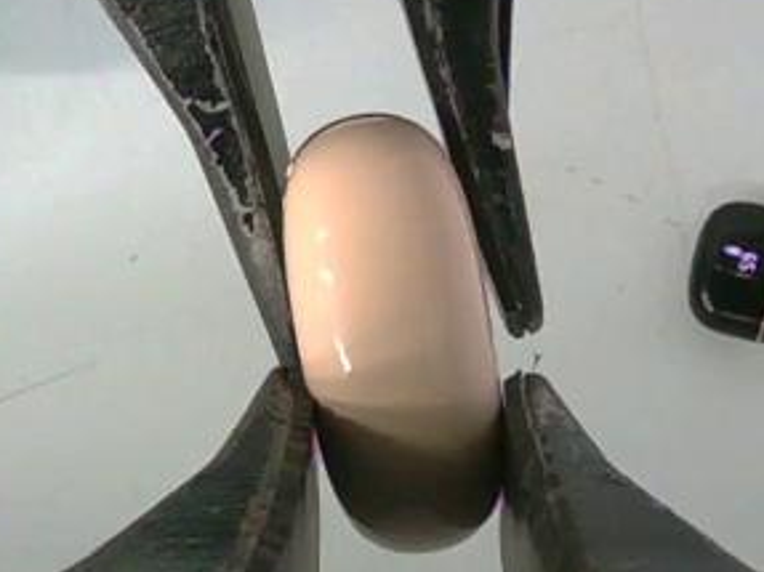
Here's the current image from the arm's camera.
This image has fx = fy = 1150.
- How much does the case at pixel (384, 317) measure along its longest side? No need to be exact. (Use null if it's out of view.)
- Approx. 0.05m.
